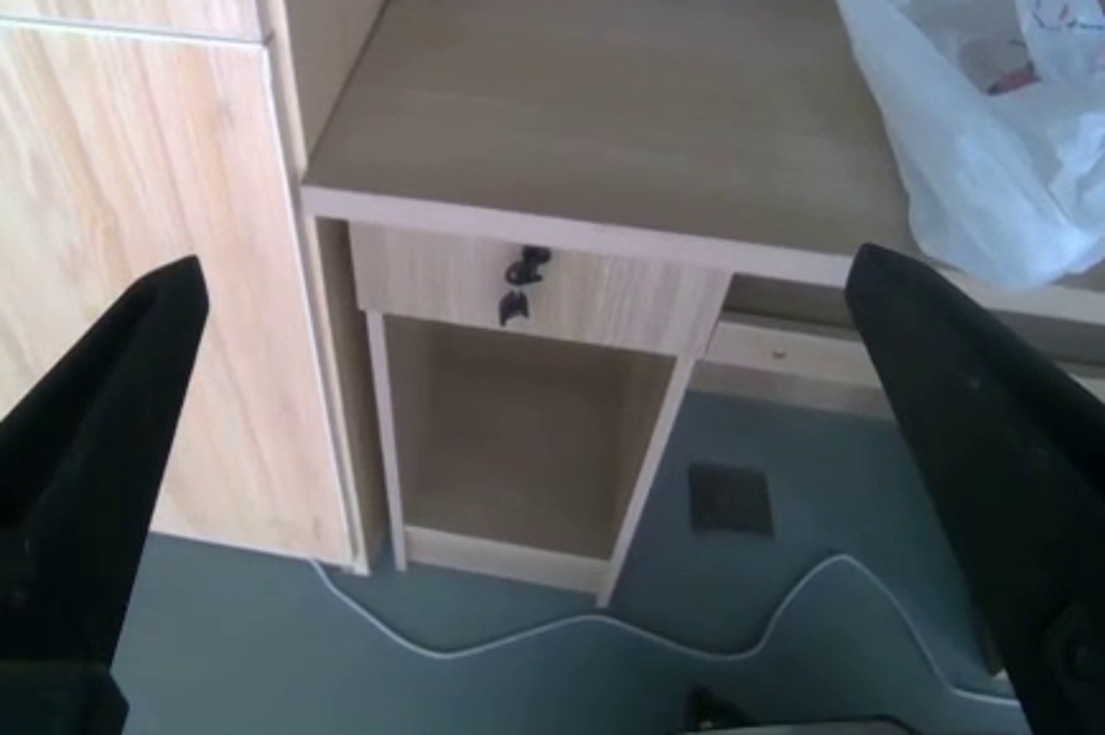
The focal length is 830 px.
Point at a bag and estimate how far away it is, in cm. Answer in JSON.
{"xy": [1032, 151], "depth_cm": 46.8}
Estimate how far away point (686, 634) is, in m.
1.000
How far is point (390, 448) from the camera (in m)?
0.828
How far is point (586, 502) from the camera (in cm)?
99.0
